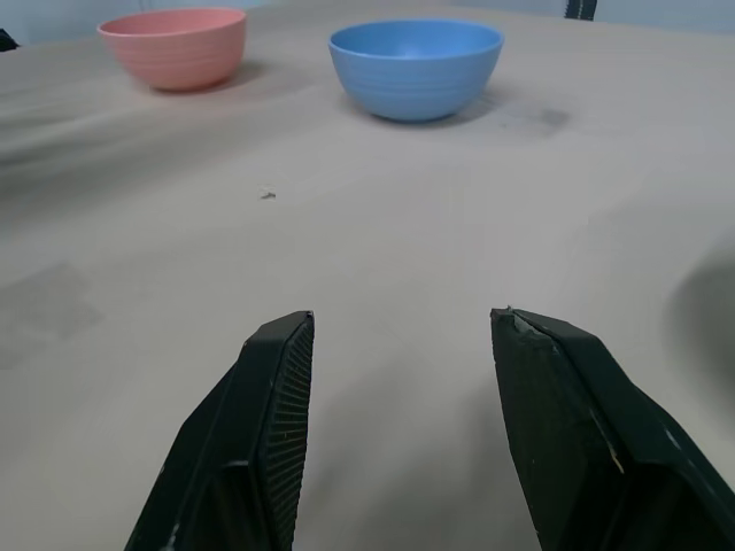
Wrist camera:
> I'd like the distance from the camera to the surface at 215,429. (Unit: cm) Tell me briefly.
Estimated at 6.3 centimetres.
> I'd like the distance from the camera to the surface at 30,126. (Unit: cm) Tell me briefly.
Estimated at 35.5 centimetres.
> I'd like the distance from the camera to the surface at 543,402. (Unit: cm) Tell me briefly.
Estimated at 7.2 centimetres.
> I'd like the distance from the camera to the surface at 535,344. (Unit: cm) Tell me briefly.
Estimated at 7.6 centimetres.
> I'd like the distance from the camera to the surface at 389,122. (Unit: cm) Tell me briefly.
Estimated at 33.6 centimetres.
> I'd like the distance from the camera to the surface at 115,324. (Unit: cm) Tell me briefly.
Estimated at 18.6 centimetres.
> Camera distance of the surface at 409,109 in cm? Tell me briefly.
About 30.3 centimetres.
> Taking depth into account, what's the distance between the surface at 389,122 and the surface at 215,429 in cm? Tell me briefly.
Around 30.7 centimetres, point to point.
